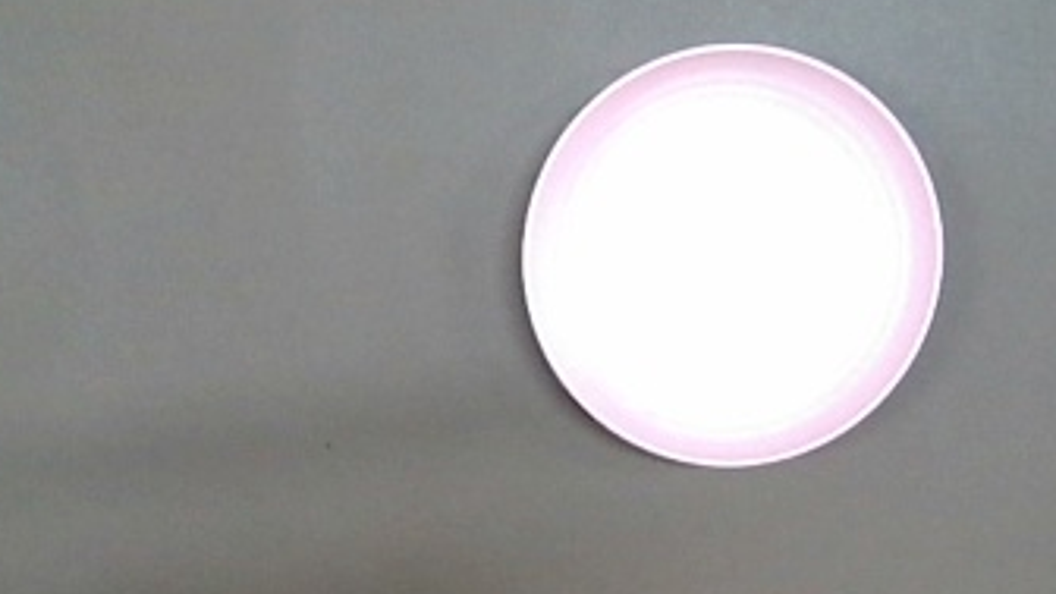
Operator: For my lab report, what is the width of the pink plate? Reply in plain English.
Robot: Close to 20.0 cm.
Operator: Give me the depth of the pink plate. Reply in plain English.
Robot: Somewhere near 58.6 cm.
